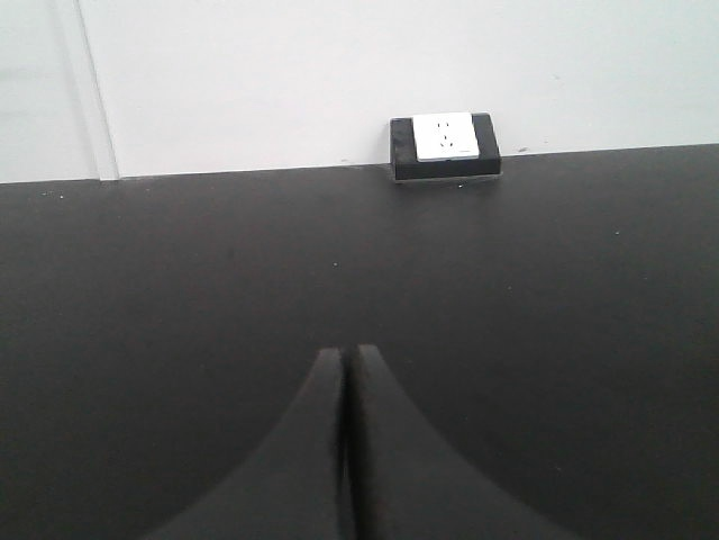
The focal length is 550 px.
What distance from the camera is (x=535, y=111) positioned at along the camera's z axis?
2.721 feet

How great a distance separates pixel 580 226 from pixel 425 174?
0.240 metres

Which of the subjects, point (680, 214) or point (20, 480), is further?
point (680, 214)

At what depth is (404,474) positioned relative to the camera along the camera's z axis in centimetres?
7.1

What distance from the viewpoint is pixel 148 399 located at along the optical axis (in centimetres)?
36.9

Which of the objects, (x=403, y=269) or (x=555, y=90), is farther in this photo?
(x=555, y=90)

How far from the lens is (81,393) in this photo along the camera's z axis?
1.243 ft

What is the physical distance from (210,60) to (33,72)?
0.254 metres

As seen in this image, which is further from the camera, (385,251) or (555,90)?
(555,90)

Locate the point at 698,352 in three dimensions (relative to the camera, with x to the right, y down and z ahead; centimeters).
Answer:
(23.9, 7.5, 38.2)

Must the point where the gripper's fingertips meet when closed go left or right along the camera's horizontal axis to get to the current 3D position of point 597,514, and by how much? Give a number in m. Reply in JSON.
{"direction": "right", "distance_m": 0.120}

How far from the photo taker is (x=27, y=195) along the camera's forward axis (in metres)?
0.793

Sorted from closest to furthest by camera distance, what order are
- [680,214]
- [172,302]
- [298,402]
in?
[298,402], [172,302], [680,214]

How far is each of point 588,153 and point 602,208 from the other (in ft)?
0.749

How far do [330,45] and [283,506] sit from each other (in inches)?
30.78

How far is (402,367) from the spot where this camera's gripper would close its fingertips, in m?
0.271

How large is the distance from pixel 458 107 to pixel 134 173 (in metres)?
0.507

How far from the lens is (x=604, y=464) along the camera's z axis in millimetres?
299

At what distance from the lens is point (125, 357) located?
41.5 centimetres

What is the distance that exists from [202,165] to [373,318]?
1.673 feet

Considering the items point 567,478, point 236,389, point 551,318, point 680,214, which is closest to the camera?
point 567,478

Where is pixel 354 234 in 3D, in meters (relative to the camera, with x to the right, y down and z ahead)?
(0.003, -0.010, 0.600)

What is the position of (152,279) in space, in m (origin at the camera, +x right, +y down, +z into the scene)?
(-0.192, 0.034, 0.528)

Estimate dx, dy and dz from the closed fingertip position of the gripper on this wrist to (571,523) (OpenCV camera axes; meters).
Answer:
(0.106, 0.105, 0.147)

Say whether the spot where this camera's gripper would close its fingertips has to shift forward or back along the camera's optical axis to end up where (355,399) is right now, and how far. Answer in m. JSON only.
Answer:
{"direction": "back", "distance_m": 0.022}

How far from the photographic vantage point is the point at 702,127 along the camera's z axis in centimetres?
84.5

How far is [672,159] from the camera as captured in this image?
78.1cm
